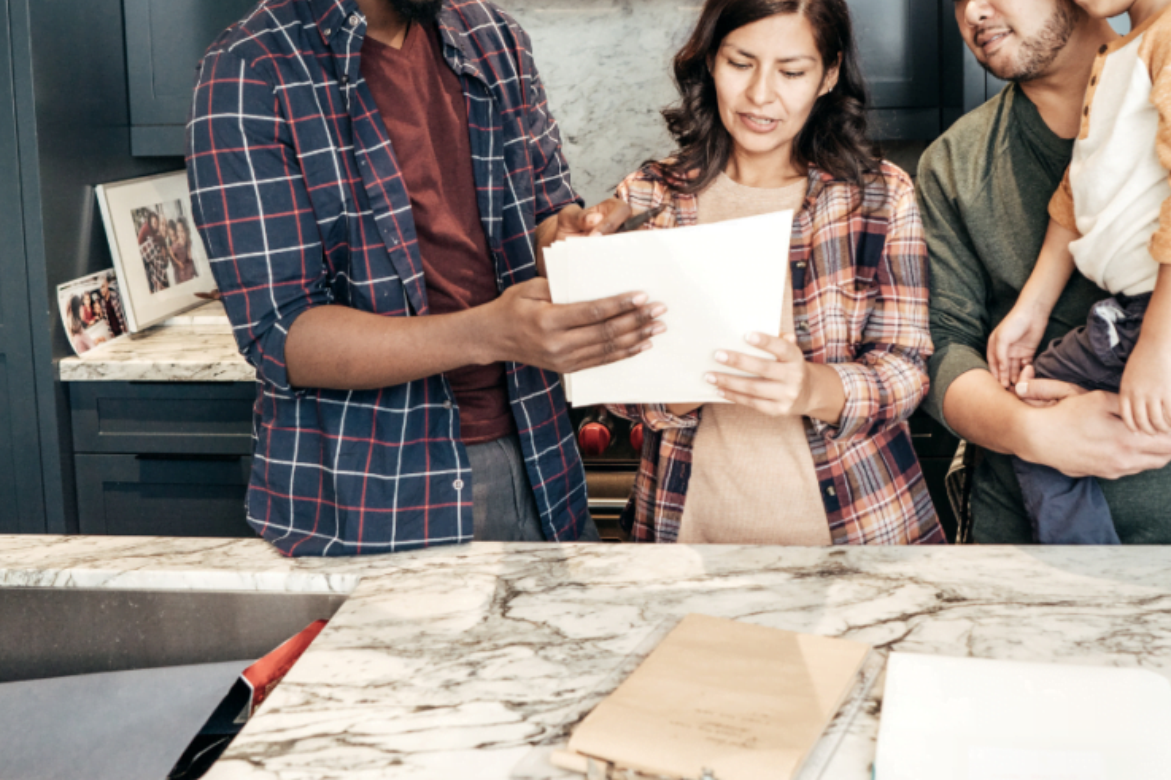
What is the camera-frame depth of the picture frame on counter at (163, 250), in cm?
261.3
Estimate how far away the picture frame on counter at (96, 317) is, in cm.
240.6
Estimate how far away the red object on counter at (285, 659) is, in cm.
92.5
